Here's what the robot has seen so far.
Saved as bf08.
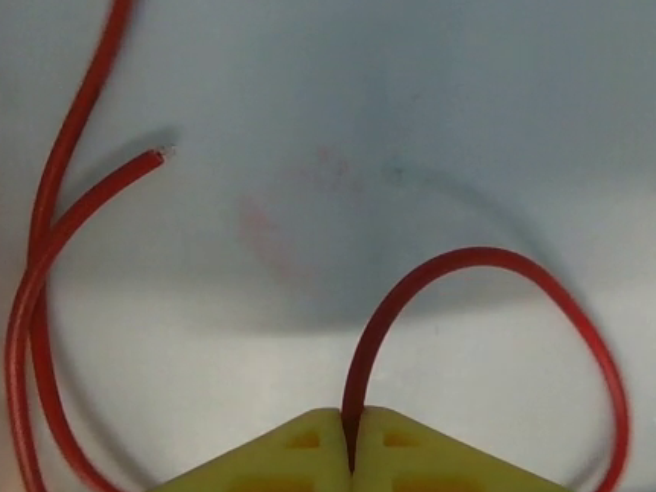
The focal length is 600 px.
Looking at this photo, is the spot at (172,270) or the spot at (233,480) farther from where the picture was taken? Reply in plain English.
For the spot at (172,270) versus the spot at (233,480), the deeper object is the spot at (172,270).

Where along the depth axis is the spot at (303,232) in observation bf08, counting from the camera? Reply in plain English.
As far as I can tell, the spot at (303,232) in observation bf08 is 10.8 cm from the camera.

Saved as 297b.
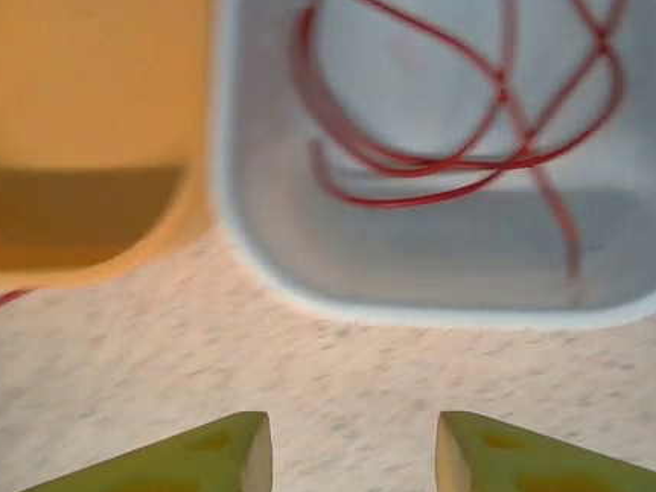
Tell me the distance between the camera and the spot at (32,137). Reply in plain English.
The distance between the lens and the spot at (32,137) is 27.2 cm.

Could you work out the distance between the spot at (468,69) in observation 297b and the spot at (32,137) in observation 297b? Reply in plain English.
Taking depth into account, the spot at (468,69) in observation 297b and the spot at (32,137) in observation 297b are 19.6 cm apart.

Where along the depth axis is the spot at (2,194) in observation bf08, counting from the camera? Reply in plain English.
Along the camera's viewing axis, the spot at (2,194) in observation bf08 is 10.1 cm out.

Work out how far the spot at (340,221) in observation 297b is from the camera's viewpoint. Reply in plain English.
The spot at (340,221) in observation 297b has a depth from the camera of 24.9 cm.

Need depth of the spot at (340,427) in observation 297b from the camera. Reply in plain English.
From the lens, the spot at (340,427) in observation 297b is about 24.7 cm away.

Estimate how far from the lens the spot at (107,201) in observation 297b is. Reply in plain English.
The camera depth at the spot at (107,201) in observation 297b is 26.4 cm.

